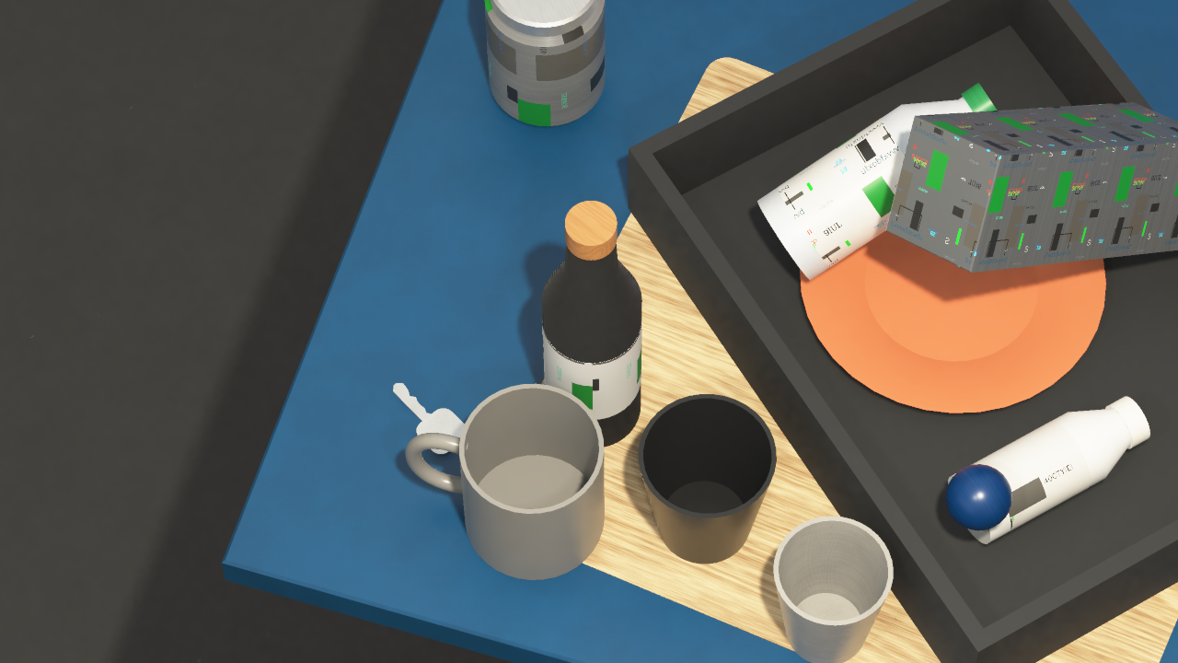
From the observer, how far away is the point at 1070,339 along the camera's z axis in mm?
2338

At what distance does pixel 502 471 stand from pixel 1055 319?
0.36m

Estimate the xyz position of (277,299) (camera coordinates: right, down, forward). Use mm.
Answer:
(-290, -30, 3453)

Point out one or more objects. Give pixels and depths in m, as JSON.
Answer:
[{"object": "bottle", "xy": [594, 323], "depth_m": 2.189}, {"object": "cup", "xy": [831, 587], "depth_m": 2.264}]

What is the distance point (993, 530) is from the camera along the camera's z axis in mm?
2255

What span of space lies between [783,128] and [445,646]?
1.00 metres

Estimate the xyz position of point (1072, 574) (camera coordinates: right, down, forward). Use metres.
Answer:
(0.297, 0.149, 2.276)

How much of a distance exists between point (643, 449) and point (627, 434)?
0.11 m

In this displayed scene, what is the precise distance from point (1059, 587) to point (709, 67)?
0.46m

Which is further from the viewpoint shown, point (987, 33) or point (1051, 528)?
point (987, 33)

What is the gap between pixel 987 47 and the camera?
2456mm

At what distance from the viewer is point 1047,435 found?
2271 mm

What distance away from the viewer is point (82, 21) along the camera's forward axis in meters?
3.60

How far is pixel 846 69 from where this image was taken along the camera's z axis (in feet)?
7.83

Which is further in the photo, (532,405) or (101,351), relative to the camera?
(101,351)

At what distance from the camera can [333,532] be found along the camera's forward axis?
2.30m

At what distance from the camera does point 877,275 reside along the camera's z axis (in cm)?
237.1
